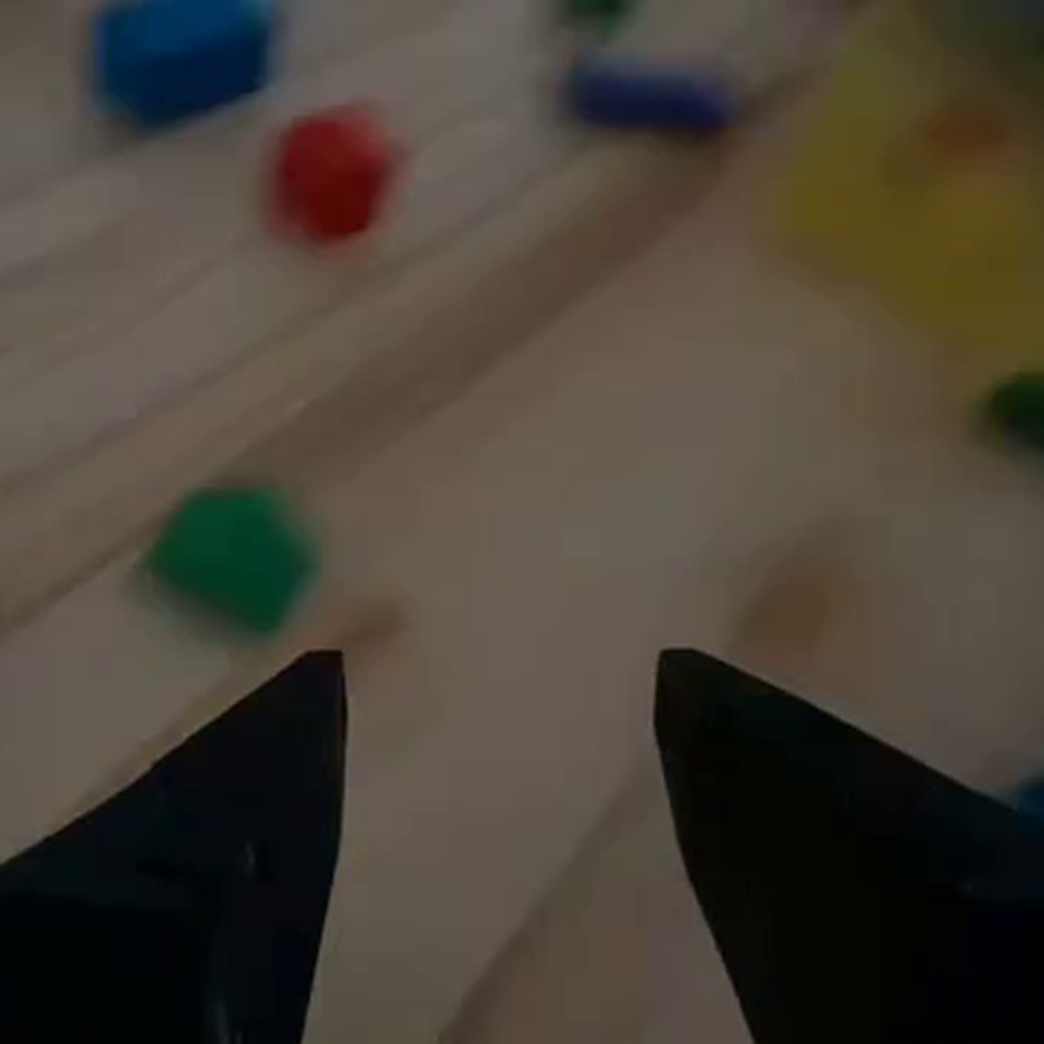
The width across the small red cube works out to four centimetres.
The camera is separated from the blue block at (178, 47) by thirty-two centimetres.
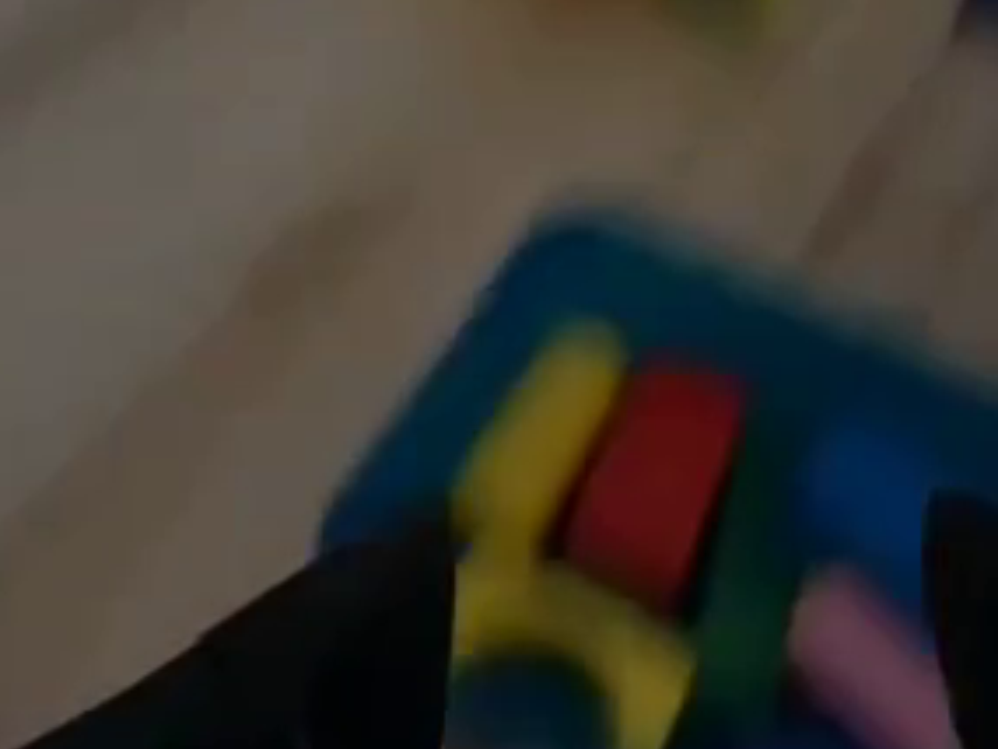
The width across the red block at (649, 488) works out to three centimetres.
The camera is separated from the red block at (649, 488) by twenty-nine centimetres.
